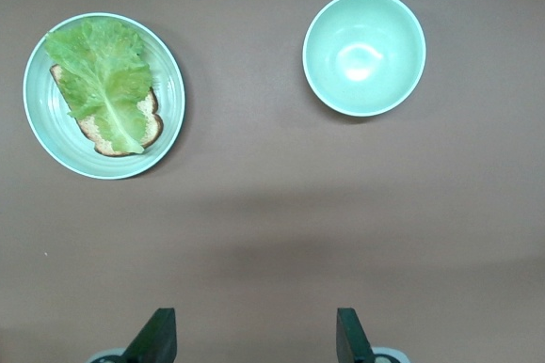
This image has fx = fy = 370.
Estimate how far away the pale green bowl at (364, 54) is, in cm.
41.2
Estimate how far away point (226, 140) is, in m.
0.470
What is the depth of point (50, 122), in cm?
45.6
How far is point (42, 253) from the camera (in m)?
0.498
